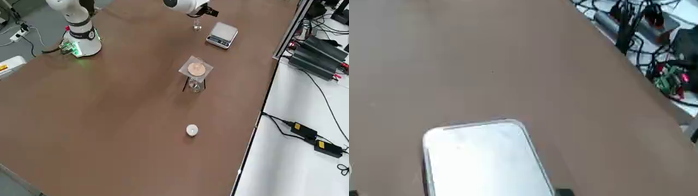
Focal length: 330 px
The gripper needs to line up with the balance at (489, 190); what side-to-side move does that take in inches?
right: 0.8in

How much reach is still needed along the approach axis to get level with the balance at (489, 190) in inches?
8.5in

